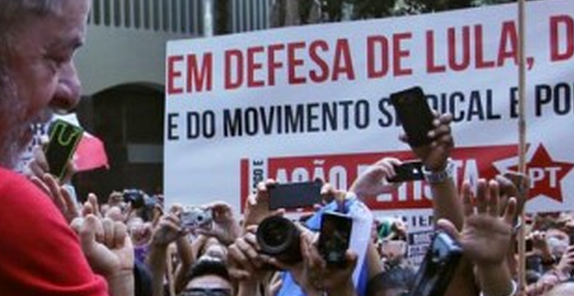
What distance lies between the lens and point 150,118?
37.3 meters

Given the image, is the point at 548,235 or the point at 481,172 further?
the point at 548,235

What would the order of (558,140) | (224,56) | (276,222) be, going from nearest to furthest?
(276,222)
(558,140)
(224,56)

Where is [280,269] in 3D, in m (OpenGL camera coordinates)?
(-0.02, -0.41, -4.38)

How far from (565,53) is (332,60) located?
1.24 metres

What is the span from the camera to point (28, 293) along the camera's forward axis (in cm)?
170

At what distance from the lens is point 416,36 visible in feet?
21.8

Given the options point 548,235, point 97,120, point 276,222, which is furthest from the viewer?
point 97,120

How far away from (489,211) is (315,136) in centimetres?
302

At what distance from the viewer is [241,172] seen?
23.4 ft

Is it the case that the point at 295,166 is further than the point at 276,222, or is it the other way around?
the point at 295,166

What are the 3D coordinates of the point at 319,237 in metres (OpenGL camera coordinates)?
(0.11, -0.30, -4.35)

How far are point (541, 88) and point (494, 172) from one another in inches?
18.0

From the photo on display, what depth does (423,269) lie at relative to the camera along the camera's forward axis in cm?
231

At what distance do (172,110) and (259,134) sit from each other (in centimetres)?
62

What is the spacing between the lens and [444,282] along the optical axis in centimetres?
228

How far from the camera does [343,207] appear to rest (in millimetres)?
5133

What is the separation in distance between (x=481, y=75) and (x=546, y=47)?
0.35 metres

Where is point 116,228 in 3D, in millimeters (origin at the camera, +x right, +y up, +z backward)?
(-494, -233, -3759)

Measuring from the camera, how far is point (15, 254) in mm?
1700

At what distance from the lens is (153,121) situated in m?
37.5

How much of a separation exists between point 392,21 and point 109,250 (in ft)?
11.4

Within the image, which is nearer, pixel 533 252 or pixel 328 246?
pixel 328 246
